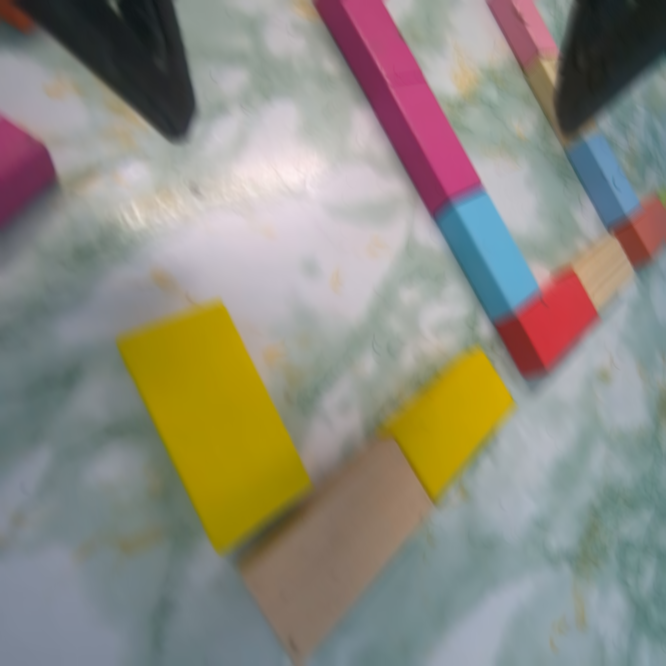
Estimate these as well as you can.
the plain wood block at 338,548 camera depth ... 4.6 inches
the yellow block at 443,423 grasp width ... 1.2 inches
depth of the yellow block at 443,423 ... 5.7 inches
